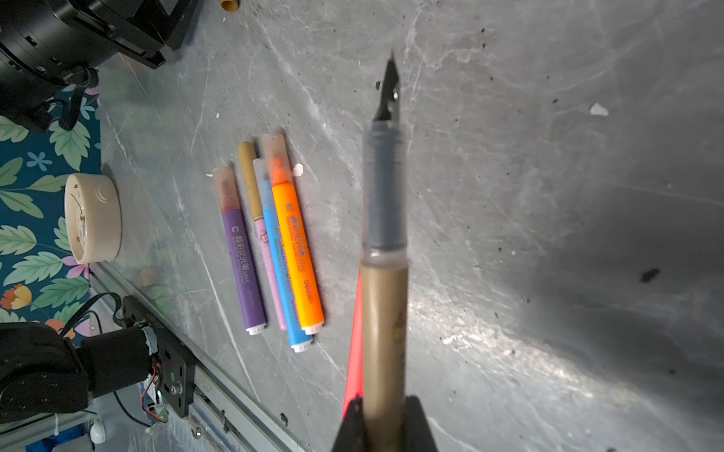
[request] Which lies at the greater depth: pixel [32, 300] or pixel [336, 28]?
[reply] pixel [32, 300]
[request] whats closer to the camera pixel [259, 163] or pixel [438, 187]
[reply] pixel [438, 187]
[request] Estimate depth: pixel [688, 146].
[reply] about 9.9 cm
[request] Out of pixel [190, 359] and pixel [285, 51], which one is the farther away?
[reply] pixel [190, 359]
